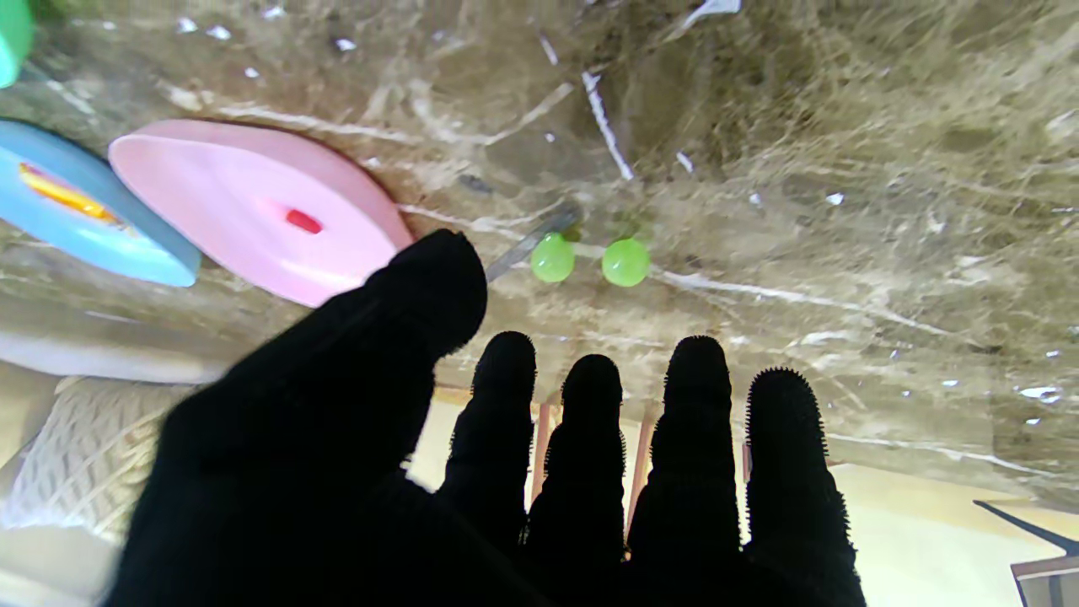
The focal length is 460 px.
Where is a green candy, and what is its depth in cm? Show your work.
Position in the image: (627, 262)
Endpoints: (602, 269), (649, 257)
Size in pixels = √((649 − 602)² + (269 − 257)²) = 49 px
Real size ≈ 2.1 cm
Distance = focal length × real size / size in pixels = 460 × 2.1 / 49 = 19.7 cm
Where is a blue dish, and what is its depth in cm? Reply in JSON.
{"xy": [95, 226], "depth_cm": 30.3}
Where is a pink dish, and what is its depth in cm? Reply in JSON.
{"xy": [275, 205], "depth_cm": 23.3}
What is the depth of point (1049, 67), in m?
0.103
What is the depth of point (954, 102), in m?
0.116
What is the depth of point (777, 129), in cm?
13.5
